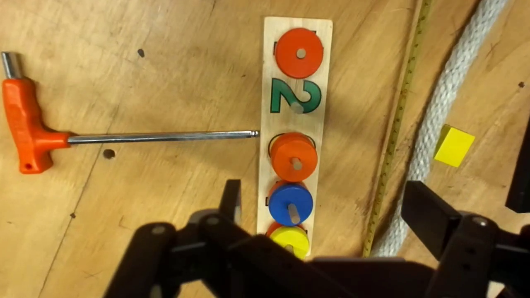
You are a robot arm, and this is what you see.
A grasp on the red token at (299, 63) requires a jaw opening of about 3.7 cm.
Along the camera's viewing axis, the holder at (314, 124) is 25.6 cm out.
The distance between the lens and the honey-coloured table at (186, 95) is 24.9 cm.
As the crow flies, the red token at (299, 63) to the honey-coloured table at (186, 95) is 9.5 cm.
